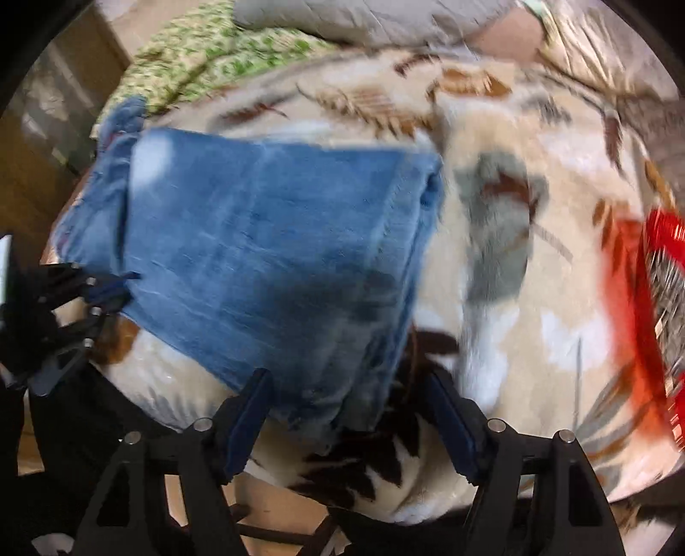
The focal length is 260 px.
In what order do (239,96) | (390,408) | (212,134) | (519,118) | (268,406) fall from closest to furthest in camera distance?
(268,406) → (390,408) → (519,118) → (212,134) → (239,96)

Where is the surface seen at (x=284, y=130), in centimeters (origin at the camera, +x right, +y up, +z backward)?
(-6.5, 17.9, -22.9)

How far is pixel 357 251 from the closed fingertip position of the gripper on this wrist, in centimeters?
6.2

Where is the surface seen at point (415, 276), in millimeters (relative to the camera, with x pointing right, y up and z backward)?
(36, 13, -134)

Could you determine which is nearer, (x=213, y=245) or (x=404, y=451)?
(x=404, y=451)

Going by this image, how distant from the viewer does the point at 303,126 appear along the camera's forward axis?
0.227 m

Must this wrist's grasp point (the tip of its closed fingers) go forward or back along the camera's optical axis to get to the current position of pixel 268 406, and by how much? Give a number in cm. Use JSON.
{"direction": "back", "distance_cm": 2.5}

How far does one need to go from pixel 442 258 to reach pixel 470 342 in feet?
0.166

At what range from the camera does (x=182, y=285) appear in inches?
6.24

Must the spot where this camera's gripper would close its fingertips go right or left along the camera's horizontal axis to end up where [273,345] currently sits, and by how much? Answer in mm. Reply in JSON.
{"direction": "left", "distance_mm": 40}

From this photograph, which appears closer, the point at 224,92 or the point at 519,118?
the point at 519,118

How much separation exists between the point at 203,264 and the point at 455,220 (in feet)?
0.535

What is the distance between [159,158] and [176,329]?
190 millimetres

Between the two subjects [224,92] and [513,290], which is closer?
[513,290]

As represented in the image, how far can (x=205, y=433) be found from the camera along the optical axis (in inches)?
2.67

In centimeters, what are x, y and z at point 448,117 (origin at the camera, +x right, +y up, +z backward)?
(7.3, 13.2, -14.5)

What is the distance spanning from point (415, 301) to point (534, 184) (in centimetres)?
15.4

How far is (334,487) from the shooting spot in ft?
0.396

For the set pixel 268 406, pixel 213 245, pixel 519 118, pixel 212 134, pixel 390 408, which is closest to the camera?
pixel 268 406

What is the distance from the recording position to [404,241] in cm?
12.6

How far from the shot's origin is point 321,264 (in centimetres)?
13.6

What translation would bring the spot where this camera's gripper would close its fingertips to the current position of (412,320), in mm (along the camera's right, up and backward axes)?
(32, 27, -3)

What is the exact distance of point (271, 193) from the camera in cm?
15.5

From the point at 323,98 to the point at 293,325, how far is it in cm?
28.5

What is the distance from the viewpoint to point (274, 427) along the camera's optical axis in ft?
0.439

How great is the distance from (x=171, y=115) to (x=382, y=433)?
2.086ft

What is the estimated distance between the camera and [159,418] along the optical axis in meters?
0.156
